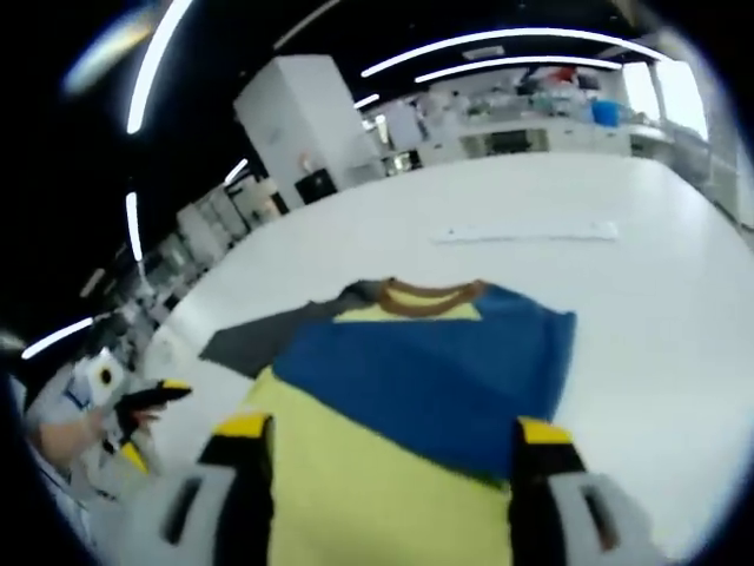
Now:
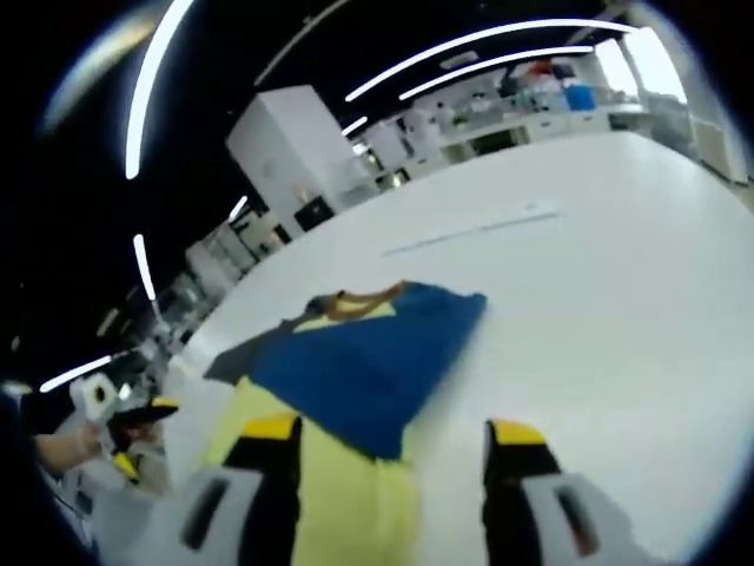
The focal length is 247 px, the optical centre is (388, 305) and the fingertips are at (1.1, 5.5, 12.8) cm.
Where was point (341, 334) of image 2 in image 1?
[408, 333]
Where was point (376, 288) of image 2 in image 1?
[439, 282]
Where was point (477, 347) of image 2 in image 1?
[573, 367]
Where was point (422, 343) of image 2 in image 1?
[524, 359]
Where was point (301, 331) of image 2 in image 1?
[347, 322]
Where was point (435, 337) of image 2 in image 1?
[533, 354]
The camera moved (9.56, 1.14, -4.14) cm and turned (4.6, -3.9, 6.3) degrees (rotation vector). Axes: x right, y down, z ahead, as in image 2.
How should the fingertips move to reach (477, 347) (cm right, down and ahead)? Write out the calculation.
Same point in image 1: (573, 367)
Lens distortion: too large to triangulate
Estimated depth ≈ 18.2 cm
Right of the camera ≈ 6.9 cm
Down from the camera ≈ 3.3 cm
Offset = (right, down, depth) − fingertips = (6.9, 3.3, 18.2) − (1.1, 5.5, 12.8) = (5.8, -2.2, 5.4) cm
Between the fingers? no
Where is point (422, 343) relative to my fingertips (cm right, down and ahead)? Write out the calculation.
Same point in image 1: (524, 359)
Lens distortion: too large to triangulate
Estimated depth ≈ 20.2 cm
Right of the camera = (x − centre x) × depth / focal length = (422 − 388) × 20.2 / 247 = 2.8 cm
Down from the camera = (y − centre y) × depth / focal length = (343 − 305) × 20.2 / 247 = 3.1 cm
Offset = (right, down, depth) − fingertips = (2.8, 3.1, 20.2) − (1.1, 5.5, 12.8) = (1.7, -2.4, 7.4) cm
Between the fingers? no
